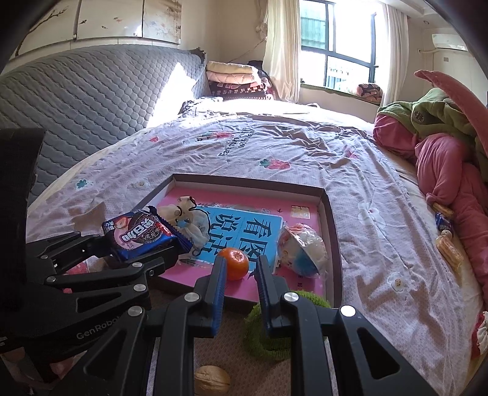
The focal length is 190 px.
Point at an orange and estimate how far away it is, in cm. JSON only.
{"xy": [238, 261], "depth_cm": 19.3}
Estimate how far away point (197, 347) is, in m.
0.143
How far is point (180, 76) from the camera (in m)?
1.077
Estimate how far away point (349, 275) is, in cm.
20.0
